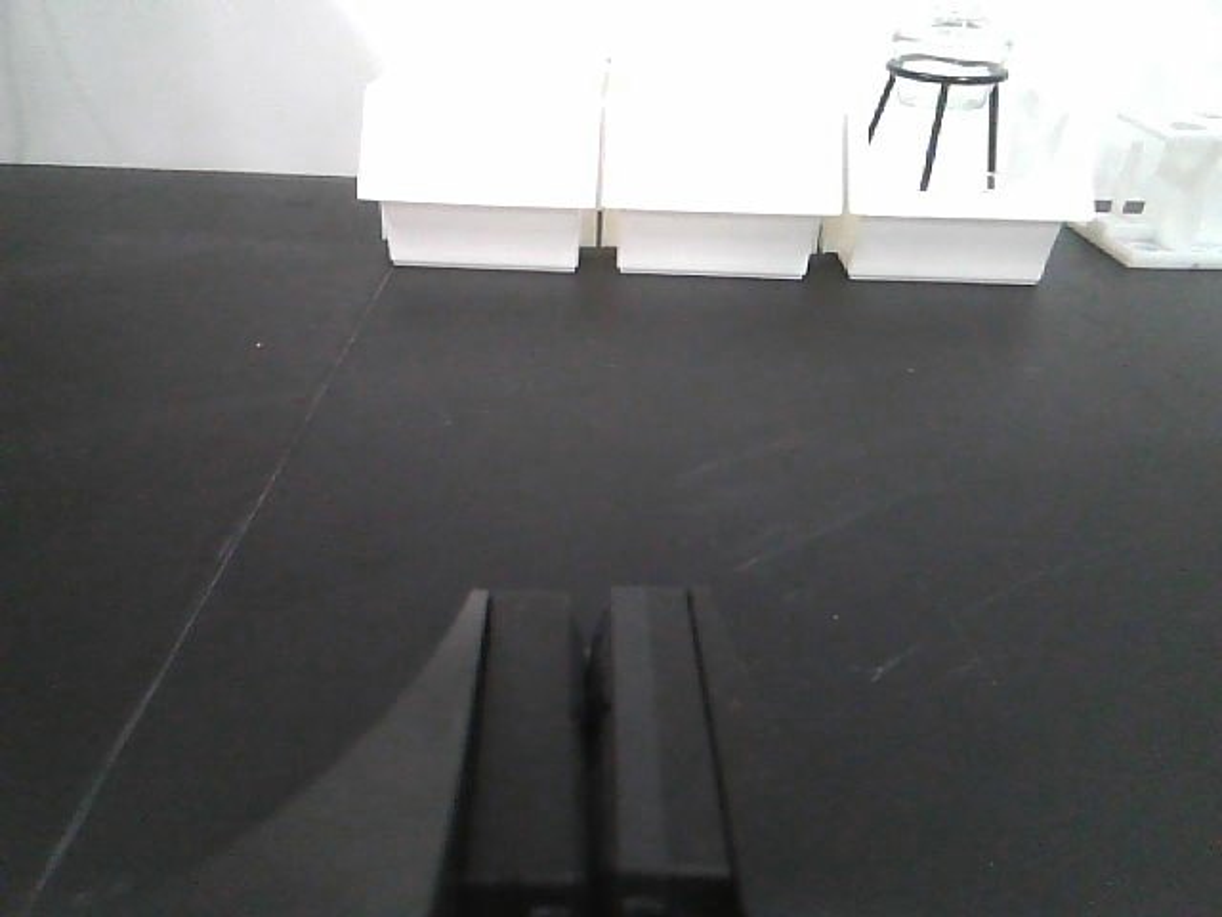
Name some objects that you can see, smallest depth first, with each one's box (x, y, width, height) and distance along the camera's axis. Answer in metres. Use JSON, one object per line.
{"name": "white storage bin", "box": [825, 84, 269, 201], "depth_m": 0.618}
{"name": "black metal ring stand", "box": [869, 53, 139, 138], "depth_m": 0.633}

